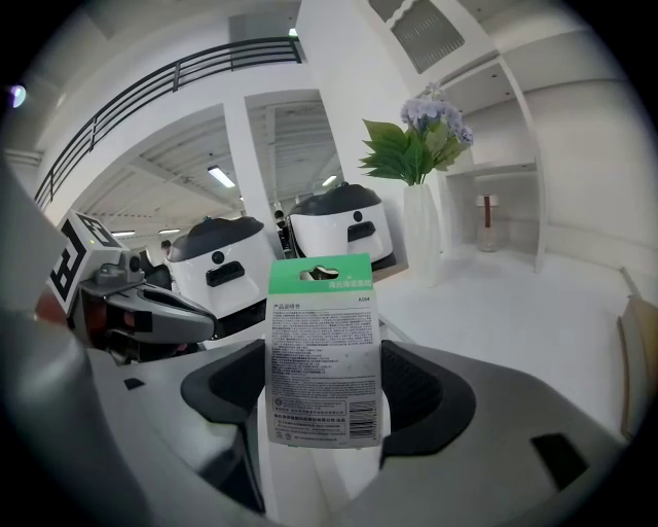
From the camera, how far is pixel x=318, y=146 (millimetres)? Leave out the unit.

2801

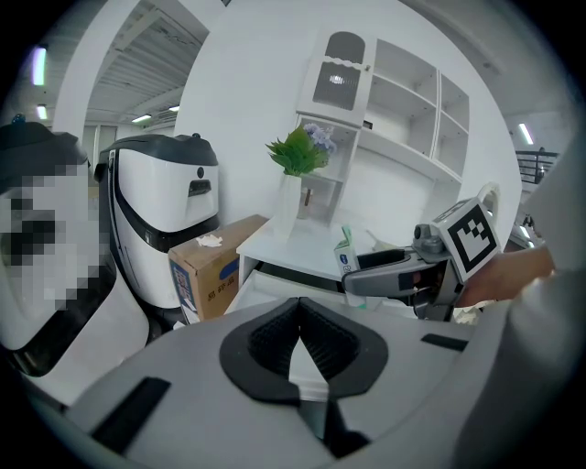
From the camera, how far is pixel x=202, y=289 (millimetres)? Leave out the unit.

387

